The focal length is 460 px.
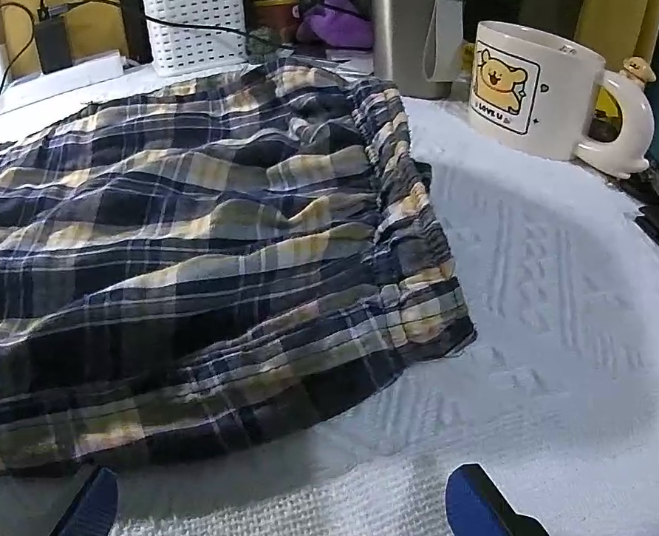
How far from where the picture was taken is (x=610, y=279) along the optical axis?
19.6 cm

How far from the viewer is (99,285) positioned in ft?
0.46

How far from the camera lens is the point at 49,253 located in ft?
0.47

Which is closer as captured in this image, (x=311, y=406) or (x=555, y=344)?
(x=311, y=406)

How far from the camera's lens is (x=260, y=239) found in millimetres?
155

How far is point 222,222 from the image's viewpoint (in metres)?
0.16

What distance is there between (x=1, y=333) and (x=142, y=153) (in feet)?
0.42

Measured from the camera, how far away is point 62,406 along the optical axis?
114 millimetres

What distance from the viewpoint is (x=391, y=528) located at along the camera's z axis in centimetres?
10.9

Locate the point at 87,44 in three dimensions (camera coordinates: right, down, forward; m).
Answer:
(-0.287, -0.295, 0.463)

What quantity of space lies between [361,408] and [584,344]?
0.323 feet

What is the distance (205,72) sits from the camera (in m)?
0.43

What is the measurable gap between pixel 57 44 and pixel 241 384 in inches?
20.07

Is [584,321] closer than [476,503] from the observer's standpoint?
No

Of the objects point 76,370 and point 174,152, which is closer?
point 76,370

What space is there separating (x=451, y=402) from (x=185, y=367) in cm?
8.5

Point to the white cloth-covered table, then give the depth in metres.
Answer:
(567, 299), 0.183 metres

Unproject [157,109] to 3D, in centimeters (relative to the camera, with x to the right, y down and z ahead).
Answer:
(-9.4, -9.3, 23.6)
